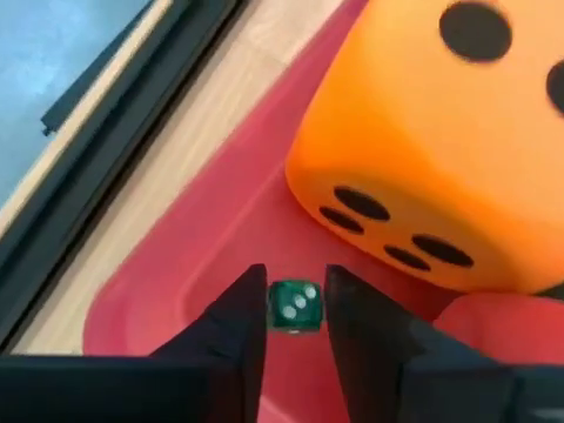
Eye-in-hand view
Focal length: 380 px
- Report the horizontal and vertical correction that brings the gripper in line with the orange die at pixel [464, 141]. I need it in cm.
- Shift 3.3 cm right and 4.3 cm up.
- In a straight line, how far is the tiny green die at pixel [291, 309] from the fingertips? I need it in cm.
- Looks like 1.5 cm.
